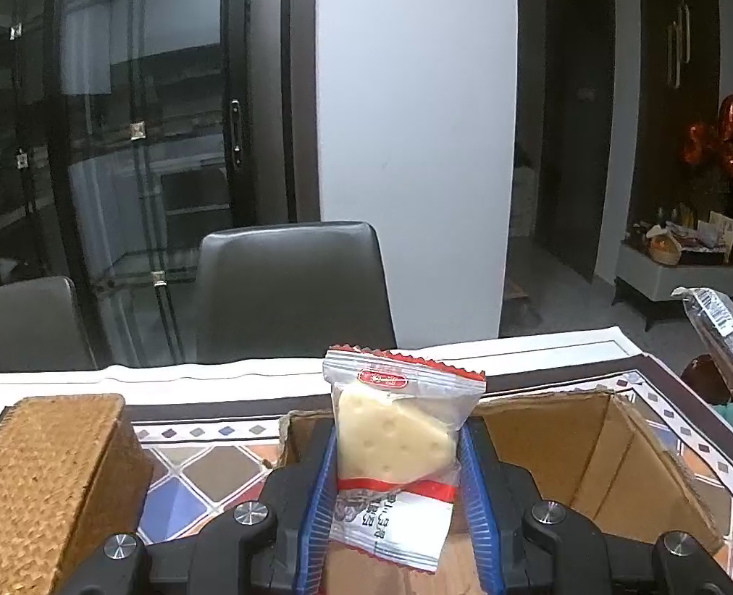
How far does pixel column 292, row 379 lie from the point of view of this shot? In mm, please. Approx. 581 mm.
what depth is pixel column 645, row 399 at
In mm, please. Approx. 493 mm.
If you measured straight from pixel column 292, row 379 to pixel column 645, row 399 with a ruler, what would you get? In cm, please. Approx. 47 cm.
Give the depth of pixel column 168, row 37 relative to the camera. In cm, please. Approx. 113 cm.
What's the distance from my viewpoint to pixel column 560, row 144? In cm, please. Approx. 298 cm.
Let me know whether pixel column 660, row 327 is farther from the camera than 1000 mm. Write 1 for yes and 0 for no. 1
